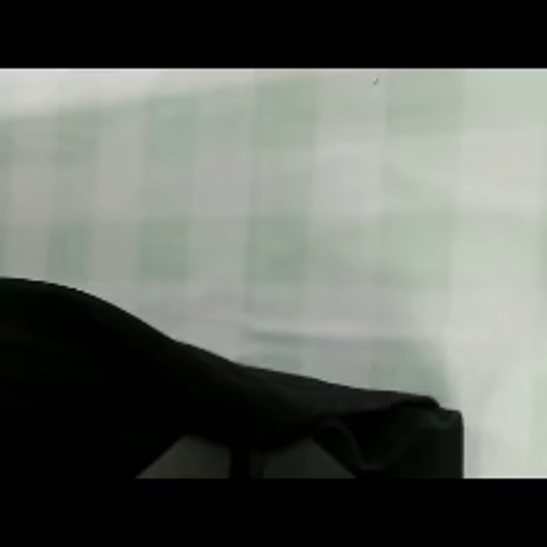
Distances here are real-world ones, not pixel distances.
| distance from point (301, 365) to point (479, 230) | 12 centimeters. |
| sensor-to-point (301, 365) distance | 32 centimeters. |
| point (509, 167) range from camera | 28 centimeters. |
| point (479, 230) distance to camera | 28 centimeters. |
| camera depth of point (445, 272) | 29 centimeters. |
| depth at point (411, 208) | 29 centimeters. |
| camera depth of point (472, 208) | 28 centimeters. |
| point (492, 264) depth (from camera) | 28 centimeters. |
